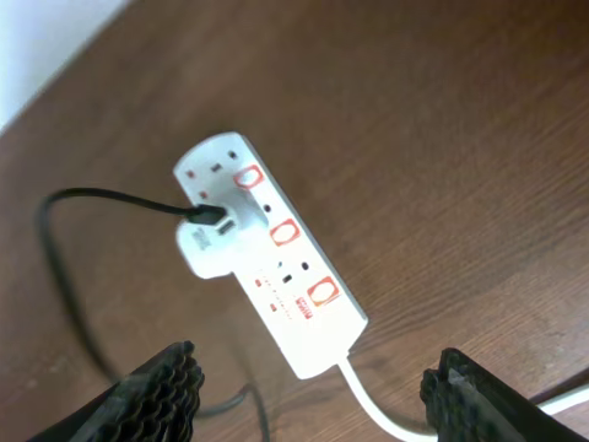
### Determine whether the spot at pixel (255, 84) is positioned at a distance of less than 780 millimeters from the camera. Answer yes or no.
Yes.

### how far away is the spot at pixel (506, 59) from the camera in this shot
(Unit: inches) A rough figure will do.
It's roughly 11 inches from the lens.

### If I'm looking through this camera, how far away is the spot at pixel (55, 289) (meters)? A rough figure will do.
0.42 meters or so.

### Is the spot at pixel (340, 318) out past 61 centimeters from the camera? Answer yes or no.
No.

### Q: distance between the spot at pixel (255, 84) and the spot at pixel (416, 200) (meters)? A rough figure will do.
Roughly 0.18 meters.

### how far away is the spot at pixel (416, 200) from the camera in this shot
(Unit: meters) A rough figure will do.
Close to 0.30 meters.

